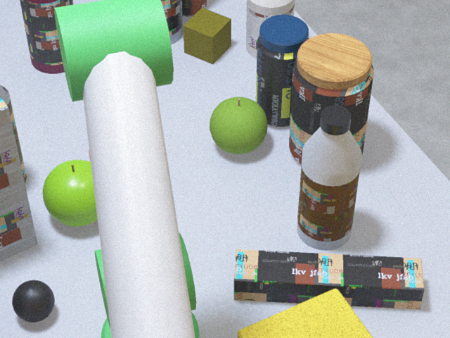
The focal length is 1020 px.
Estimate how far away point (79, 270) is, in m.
1.09
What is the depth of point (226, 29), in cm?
131.2
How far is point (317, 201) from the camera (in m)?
1.05
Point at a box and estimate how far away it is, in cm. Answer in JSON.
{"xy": [328, 275], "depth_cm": 103.8}
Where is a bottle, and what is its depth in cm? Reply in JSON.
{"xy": [329, 182], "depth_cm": 102.7}
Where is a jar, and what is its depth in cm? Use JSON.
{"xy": [278, 65], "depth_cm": 116.2}
